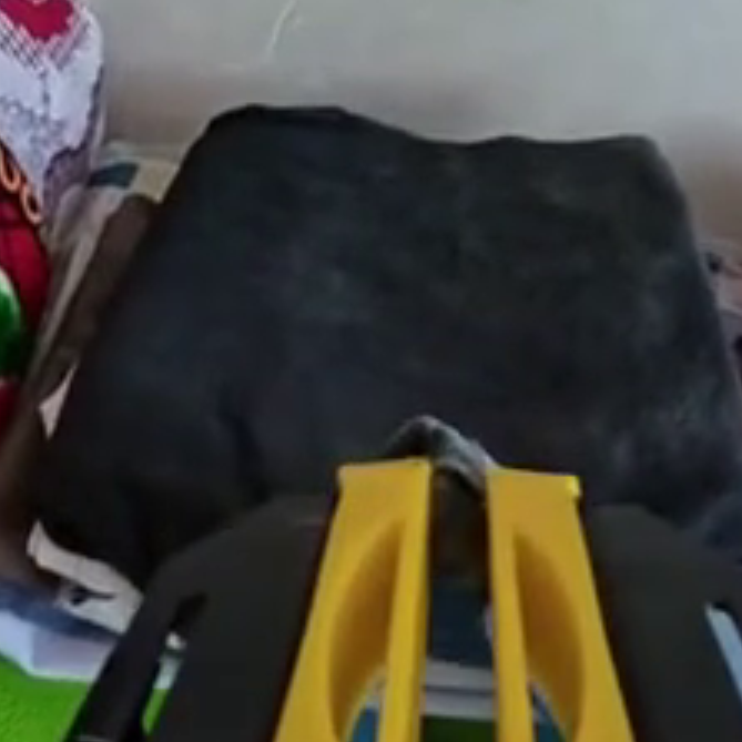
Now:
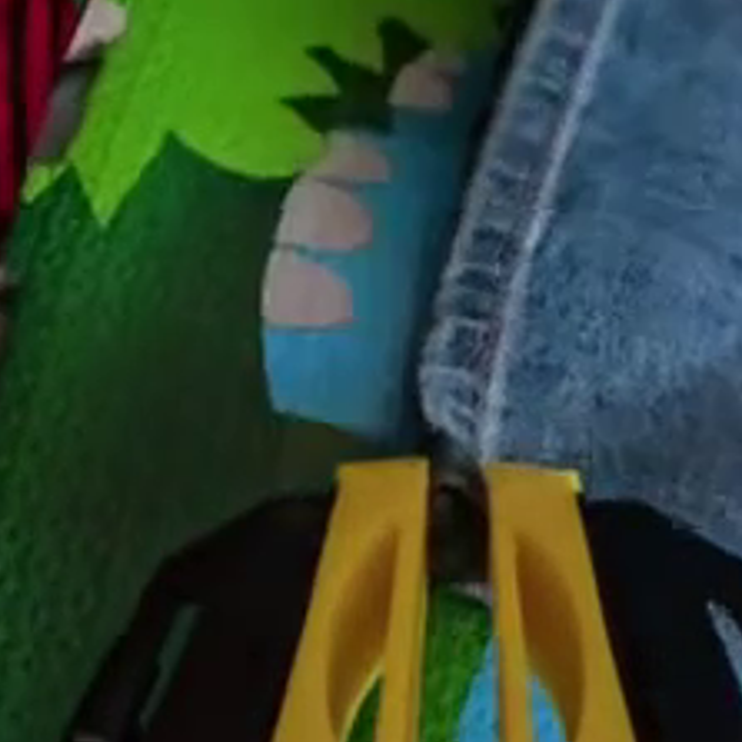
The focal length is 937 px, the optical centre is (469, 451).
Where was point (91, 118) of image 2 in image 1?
out of view
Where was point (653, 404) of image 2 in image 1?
out of view
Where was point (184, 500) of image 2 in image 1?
out of view
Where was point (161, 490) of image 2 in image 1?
out of view
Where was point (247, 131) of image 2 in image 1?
out of view
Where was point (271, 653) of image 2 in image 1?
on the gripper
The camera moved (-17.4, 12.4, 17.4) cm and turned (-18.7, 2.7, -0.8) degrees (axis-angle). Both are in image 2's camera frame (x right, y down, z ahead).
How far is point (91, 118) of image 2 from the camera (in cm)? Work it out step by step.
Same point in image 1: out of view, so can't triangulate
Depth by eye ≈ 21.2 cm
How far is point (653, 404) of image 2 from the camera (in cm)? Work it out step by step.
Same point in image 1: out of view, so can't triangulate
Depth by eye ≈ 21.7 cm
